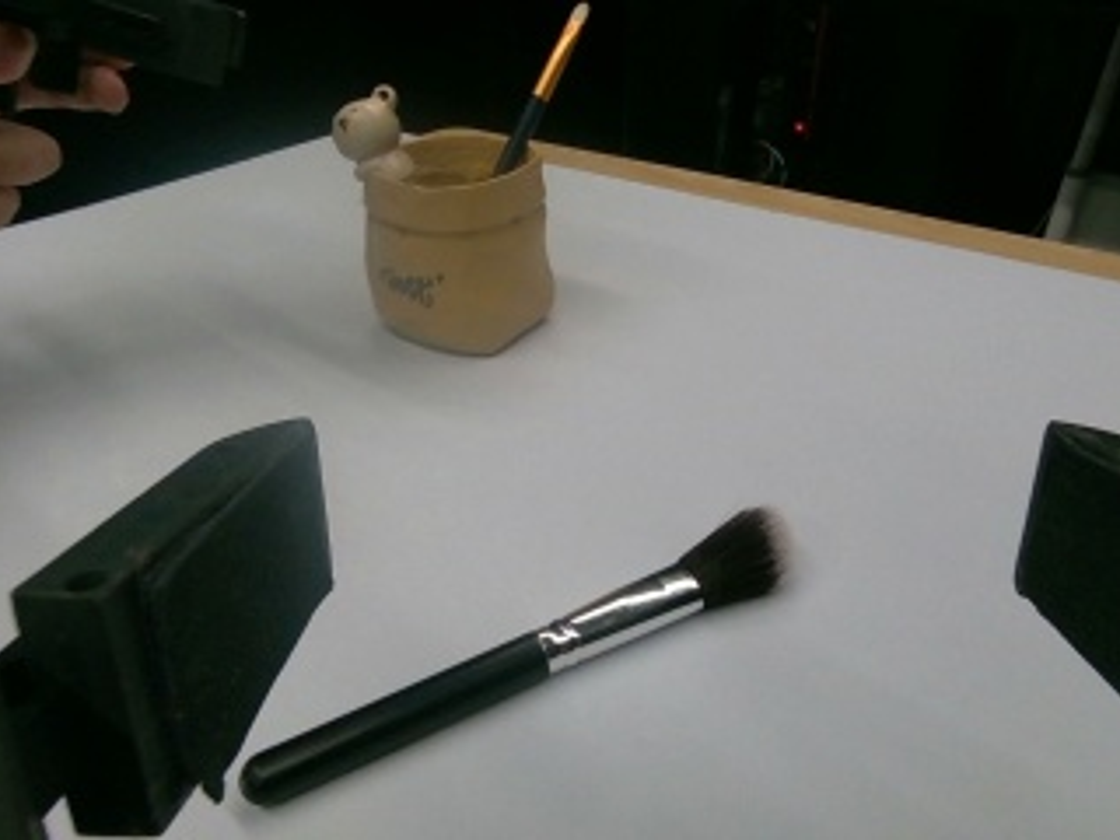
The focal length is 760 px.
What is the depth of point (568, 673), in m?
0.199
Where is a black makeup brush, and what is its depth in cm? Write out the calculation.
Location: (533, 652)
Edges: (254, 802), (774, 543)
Size in the image = sqrt((774 - 254)^2 + (802 - 543)^2) = 581 px
Real size: about 14.2 cm
Depth = focal length * real size / size in the image = 760 * 14.2 / 581 = 18.6 cm
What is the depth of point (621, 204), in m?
0.488
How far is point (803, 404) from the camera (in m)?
0.298
